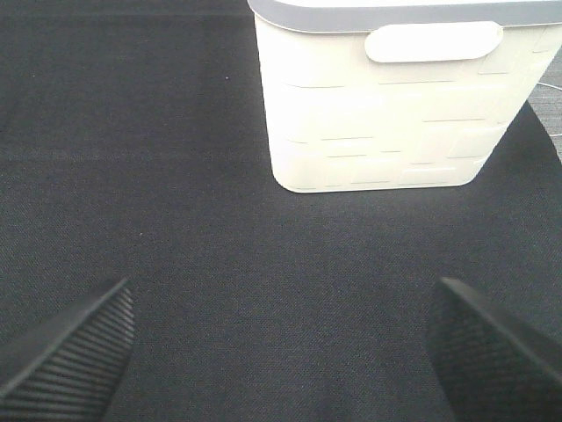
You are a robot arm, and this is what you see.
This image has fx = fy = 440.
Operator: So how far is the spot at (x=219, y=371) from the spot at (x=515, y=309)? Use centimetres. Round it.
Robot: 25 cm
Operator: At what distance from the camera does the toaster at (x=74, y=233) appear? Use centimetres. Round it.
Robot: No toaster visible
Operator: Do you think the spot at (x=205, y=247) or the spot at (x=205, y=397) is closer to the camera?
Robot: The spot at (x=205, y=397)
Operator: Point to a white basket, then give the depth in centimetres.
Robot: (x=378, y=105), 35 cm
